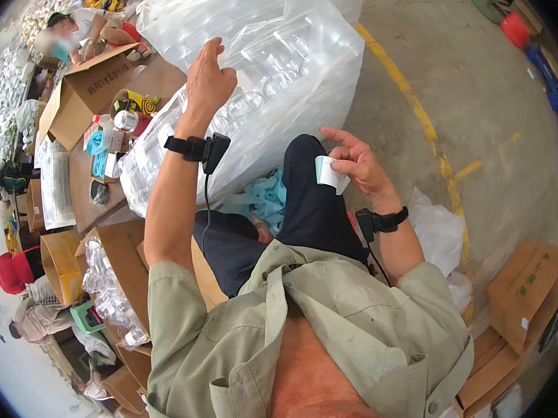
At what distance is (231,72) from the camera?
0.294 metres

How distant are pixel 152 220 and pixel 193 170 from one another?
3.94 inches

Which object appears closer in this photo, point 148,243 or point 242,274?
point 148,243

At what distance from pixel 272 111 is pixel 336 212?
300 mm

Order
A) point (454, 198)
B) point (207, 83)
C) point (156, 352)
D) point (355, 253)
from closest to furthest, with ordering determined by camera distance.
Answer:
point (156, 352) → point (207, 83) → point (355, 253) → point (454, 198)

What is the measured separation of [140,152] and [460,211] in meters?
1.421

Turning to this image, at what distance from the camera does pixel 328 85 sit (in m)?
0.468

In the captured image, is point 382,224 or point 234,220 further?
point 234,220

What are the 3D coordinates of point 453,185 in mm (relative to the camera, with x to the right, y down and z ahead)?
(957, -123, 882)

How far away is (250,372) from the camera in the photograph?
144mm

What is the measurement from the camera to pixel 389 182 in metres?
0.373

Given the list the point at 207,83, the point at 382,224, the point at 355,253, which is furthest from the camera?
the point at 355,253

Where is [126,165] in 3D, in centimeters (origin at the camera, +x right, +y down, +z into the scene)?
(-42.9, -12.1, 48.4)

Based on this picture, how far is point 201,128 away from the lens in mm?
291

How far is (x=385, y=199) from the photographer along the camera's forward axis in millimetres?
381

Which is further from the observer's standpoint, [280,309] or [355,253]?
[355,253]

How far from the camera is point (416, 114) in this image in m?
0.895

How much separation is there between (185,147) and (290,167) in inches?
13.82

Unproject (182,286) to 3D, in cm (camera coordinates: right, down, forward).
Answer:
(-13.1, 10.7, 25.8)

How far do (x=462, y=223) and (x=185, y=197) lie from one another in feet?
3.637

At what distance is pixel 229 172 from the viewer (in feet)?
1.491

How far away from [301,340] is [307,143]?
1.602ft

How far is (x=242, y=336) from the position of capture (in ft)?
0.753
